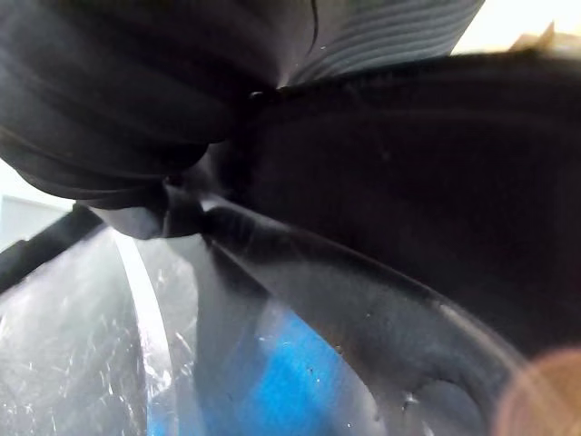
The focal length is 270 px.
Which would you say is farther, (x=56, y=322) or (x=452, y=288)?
(x=56, y=322)

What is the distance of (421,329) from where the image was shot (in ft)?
0.28

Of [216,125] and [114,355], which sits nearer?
[216,125]

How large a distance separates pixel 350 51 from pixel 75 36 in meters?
0.08

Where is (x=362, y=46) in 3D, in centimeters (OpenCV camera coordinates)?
(2.8, -6.4, 9.6)

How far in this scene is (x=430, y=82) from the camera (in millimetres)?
74

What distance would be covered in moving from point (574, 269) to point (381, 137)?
58mm

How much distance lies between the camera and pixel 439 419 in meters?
0.08

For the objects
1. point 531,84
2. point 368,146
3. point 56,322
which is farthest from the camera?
point 56,322

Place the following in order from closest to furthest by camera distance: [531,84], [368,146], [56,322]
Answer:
1. [531,84]
2. [368,146]
3. [56,322]

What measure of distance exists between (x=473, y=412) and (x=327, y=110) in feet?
0.33

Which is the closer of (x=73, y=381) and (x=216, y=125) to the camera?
(x=216, y=125)

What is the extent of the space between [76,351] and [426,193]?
0.14 metres

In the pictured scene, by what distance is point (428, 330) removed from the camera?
8.4 centimetres

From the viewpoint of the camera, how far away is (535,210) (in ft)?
0.22

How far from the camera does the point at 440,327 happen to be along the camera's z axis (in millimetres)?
83

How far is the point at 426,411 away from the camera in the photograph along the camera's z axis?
0.08 m

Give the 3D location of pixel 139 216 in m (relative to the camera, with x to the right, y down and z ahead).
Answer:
(-0.049, -0.004, 0.093)

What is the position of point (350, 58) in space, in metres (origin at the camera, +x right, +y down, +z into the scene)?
(0.023, -0.056, 0.091)

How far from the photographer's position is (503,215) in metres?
0.07

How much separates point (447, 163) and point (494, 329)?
0.05 meters

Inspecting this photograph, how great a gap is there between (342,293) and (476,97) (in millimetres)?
68

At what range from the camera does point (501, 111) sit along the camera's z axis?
0.219ft
